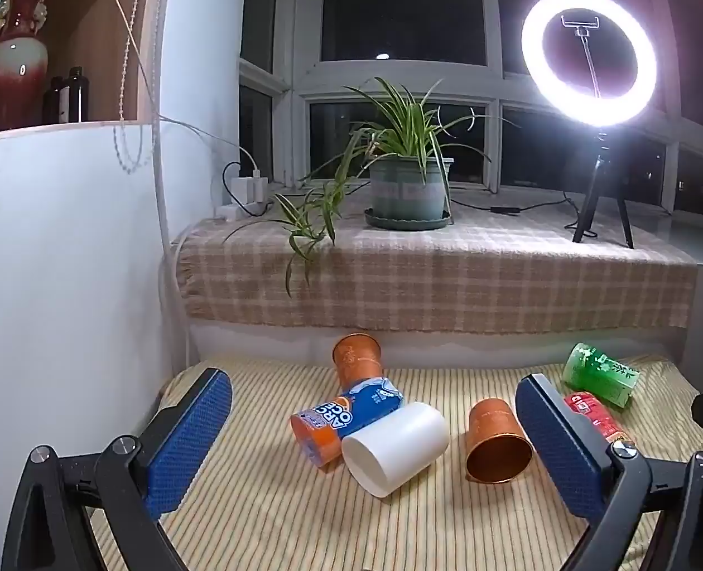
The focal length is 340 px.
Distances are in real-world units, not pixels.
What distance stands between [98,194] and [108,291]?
0.13 m

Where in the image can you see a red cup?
(591,415)

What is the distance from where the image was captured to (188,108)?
1.667 ft

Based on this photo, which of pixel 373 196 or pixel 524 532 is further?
pixel 373 196

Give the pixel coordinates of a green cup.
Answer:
(600, 372)

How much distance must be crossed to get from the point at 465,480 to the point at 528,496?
74mm

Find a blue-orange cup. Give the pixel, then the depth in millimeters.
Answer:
[340, 420], 346 millimeters

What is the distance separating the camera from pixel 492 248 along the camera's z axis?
45.1 cm

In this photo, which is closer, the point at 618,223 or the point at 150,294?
the point at 150,294

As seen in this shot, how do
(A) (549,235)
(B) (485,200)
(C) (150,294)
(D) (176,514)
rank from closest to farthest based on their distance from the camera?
(D) (176,514) < (C) (150,294) < (A) (549,235) < (B) (485,200)

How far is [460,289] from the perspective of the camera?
1.551 ft

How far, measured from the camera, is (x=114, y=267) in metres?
0.40

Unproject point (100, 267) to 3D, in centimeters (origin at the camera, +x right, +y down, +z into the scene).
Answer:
(-33.3, -2.1, 36.6)

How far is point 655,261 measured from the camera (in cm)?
40.9

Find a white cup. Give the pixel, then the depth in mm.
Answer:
[396, 449], 296 mm

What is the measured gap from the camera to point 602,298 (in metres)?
0.45

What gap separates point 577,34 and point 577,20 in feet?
0.10

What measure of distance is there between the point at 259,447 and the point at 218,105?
63.8 centimetres

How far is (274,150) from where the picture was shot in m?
1.10

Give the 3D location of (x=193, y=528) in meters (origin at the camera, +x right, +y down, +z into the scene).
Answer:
(-0.162, 0.244, 0.254)

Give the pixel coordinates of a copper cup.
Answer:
[496, 449]

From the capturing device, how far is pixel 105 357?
0.38 metres

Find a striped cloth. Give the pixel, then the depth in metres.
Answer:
(313, 538), 0.260 metres
